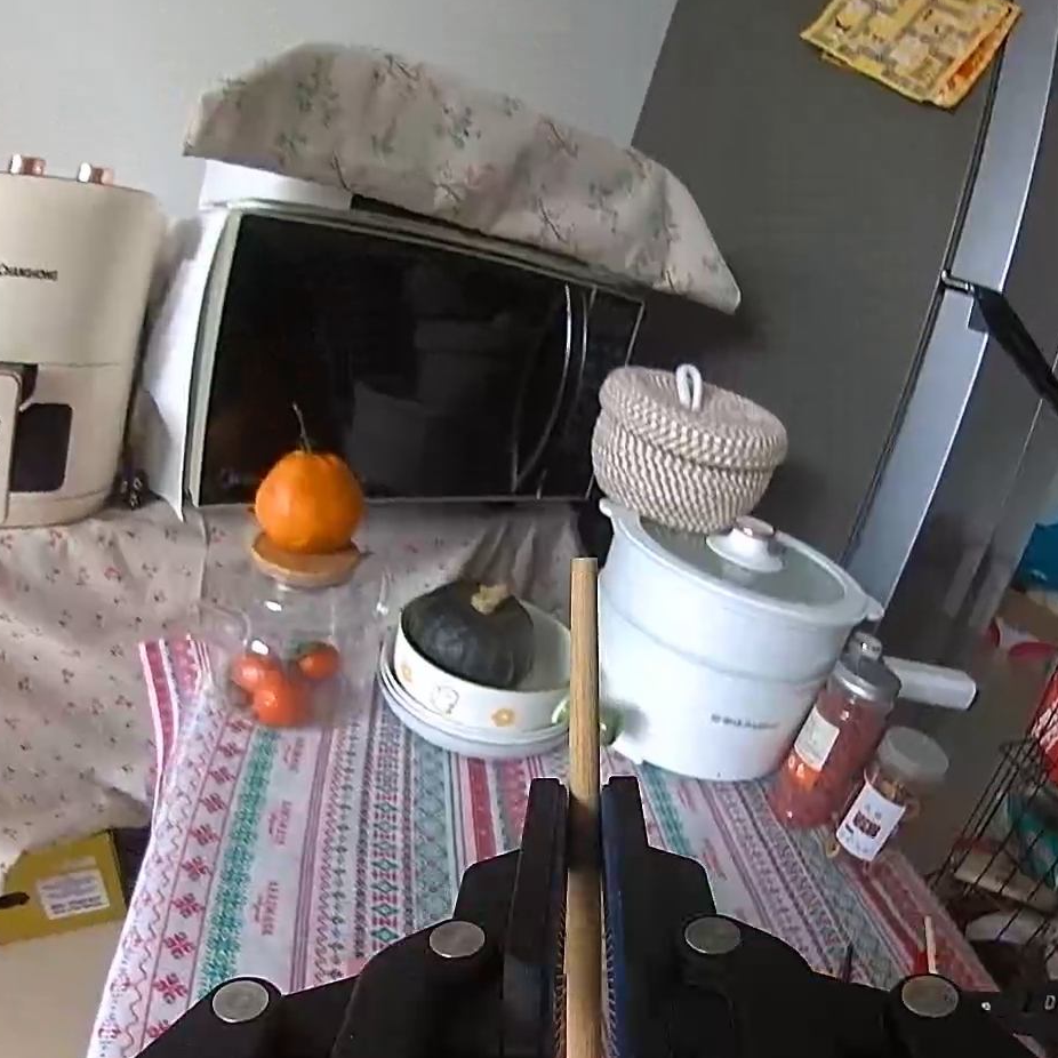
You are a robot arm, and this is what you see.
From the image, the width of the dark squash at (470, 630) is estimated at 10.6 cm.
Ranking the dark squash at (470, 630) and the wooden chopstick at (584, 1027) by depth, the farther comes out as the dark squash.
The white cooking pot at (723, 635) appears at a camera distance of 52.8 cm.
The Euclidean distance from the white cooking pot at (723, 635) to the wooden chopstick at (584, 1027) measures 43.5 cm.
